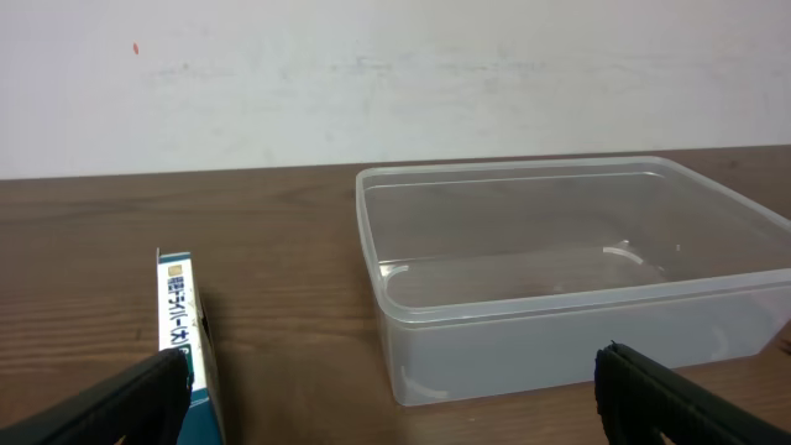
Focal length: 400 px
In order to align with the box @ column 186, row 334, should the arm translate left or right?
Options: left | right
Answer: left
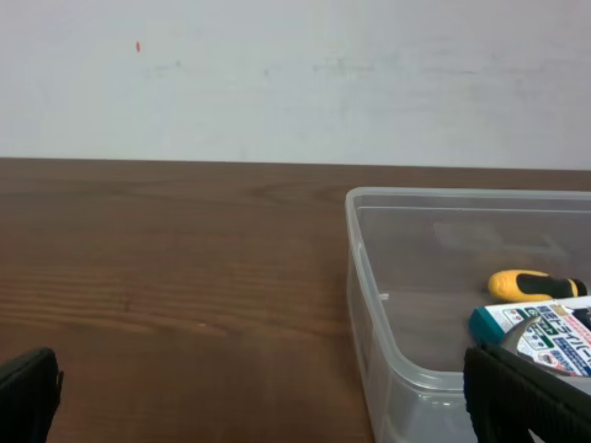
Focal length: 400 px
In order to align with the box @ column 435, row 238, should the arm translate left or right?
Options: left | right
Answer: right
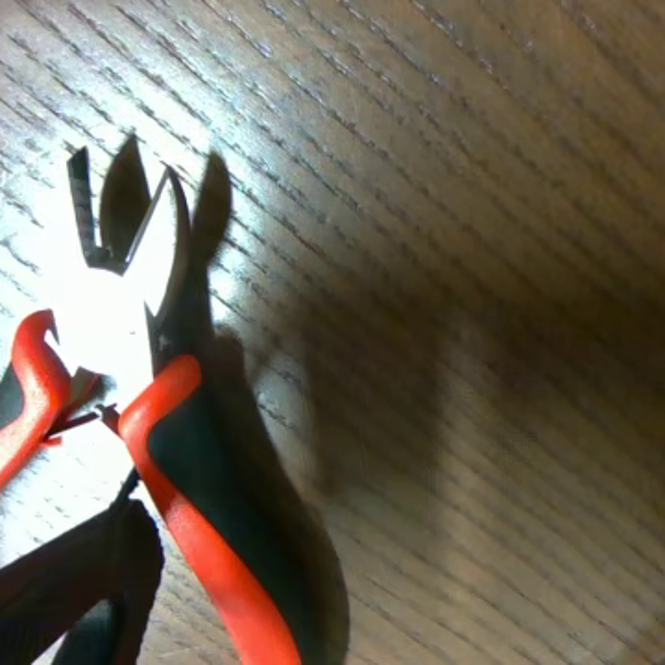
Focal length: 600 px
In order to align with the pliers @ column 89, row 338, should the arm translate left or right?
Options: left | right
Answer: left
